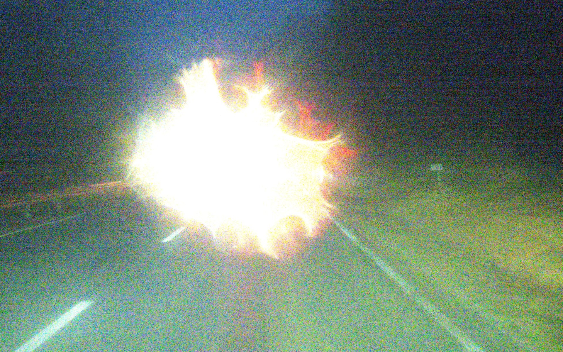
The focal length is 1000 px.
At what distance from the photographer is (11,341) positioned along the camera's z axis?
823 centimetres

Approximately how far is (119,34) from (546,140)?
120 ft

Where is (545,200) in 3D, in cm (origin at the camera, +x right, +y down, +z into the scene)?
(483, 51, 1822)

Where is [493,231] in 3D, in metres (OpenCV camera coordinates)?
(3.41, 0.93, 15.98)

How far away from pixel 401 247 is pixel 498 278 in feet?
13.5

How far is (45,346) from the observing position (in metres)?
8.52

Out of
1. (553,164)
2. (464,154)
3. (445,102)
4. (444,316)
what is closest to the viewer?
(444,316)

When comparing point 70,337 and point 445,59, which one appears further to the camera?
point 445,59

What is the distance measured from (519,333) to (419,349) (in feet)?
2.72

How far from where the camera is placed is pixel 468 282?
11525 millimetres

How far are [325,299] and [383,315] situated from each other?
149cm

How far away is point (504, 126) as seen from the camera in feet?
95.8

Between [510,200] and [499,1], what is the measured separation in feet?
28.5

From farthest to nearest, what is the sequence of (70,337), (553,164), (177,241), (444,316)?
(553,164)
(177,241)
(444,316)
(70,337)

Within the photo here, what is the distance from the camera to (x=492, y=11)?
1046 inches

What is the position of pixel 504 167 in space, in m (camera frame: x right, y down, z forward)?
(6.57, -0.14, 29.34)

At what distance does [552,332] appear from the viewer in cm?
822

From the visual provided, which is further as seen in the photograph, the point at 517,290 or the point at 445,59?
the point at 445,59

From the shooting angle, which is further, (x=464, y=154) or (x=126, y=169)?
(x=126, y=169)

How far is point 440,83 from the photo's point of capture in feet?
140

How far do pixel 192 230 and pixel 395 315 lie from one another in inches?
473

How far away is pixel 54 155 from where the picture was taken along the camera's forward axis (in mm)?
43754

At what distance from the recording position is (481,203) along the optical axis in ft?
66.7
